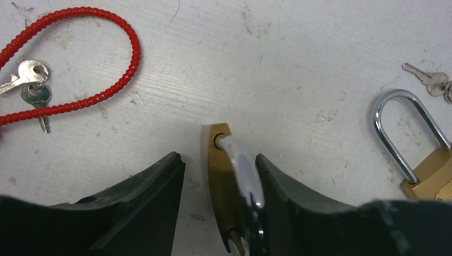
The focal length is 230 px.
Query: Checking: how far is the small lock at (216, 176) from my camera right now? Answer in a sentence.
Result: I'd say 14 cm.
